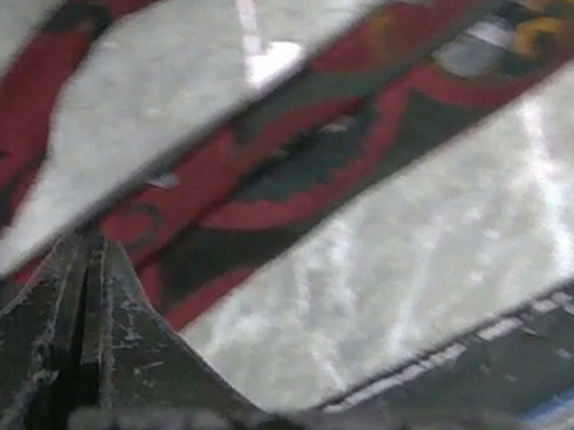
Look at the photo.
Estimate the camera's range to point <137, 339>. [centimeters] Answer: approximately 9.3 cm
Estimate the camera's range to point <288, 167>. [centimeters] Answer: approximately 21.1 cm
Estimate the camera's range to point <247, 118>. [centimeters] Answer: approximately 20.0 cm
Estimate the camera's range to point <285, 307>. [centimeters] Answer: approximately 24.8 cm
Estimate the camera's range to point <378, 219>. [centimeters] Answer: approximately 24.7 cm
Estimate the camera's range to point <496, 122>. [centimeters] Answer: approximately 24.9 cm
